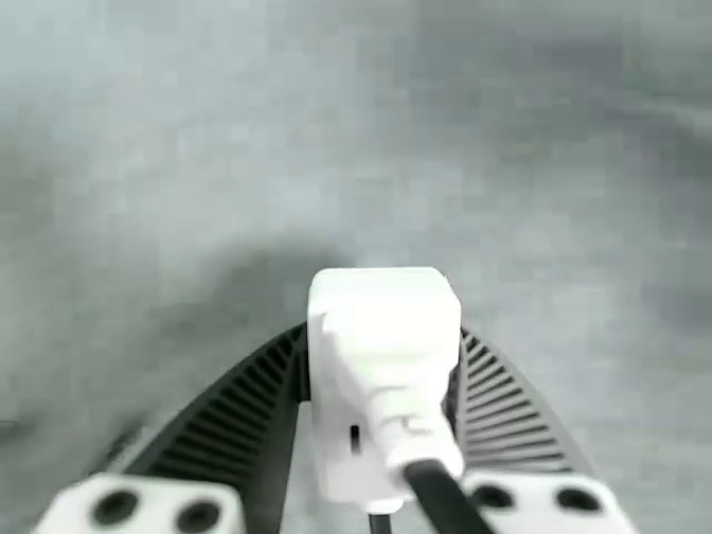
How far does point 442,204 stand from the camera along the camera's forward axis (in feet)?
0.448

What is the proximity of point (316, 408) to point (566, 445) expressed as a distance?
54mm

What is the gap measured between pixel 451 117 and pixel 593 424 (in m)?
0.101

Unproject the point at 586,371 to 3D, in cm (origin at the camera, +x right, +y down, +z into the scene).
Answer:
(6.7, 3.0, 14.7)

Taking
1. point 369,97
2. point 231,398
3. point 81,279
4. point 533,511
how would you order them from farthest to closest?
point 81,279, point 369,97, point 231,398, point 533,511

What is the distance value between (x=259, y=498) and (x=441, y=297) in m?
0.054

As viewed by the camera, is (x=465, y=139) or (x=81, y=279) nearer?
(x=465, y=139)

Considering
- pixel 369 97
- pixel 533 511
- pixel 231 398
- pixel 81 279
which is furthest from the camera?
pixel 81 279

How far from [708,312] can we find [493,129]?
78 mm

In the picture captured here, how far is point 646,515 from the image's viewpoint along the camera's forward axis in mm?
160

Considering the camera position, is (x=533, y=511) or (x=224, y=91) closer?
(x=533, y=511)

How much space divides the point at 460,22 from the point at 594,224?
2.44 inches

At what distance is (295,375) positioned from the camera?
0.377 feet

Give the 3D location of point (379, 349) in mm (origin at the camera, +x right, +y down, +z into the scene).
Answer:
(5, 17, 106)

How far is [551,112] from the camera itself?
12.6 centimetres

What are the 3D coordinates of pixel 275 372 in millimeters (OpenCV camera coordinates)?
(-18, 23, 111)

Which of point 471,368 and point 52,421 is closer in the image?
point 471,368

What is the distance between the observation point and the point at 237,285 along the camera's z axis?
0.151 metres

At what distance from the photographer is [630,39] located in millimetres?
118

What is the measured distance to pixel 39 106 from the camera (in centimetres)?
14.0

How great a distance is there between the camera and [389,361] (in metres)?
0.103

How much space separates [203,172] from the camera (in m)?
0.141

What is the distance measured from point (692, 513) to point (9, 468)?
0.238 metres
